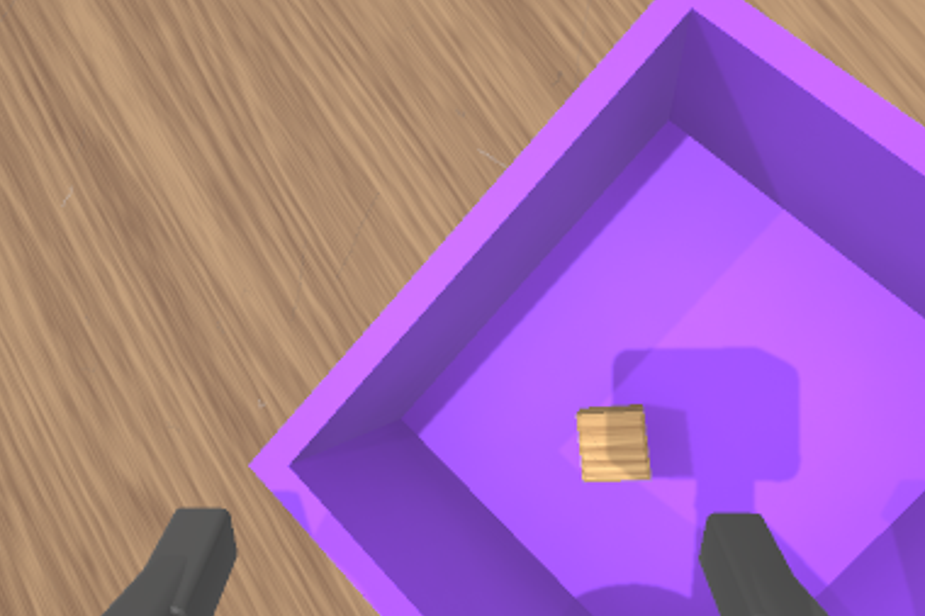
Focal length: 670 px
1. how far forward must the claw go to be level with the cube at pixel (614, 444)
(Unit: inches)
2.2 in.
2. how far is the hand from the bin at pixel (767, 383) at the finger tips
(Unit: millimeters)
114 mm.
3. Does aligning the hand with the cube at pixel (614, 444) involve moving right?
Yes.
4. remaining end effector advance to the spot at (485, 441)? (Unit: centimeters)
7.9 cm.
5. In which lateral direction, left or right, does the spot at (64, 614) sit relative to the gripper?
Left.
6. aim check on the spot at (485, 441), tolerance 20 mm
No.
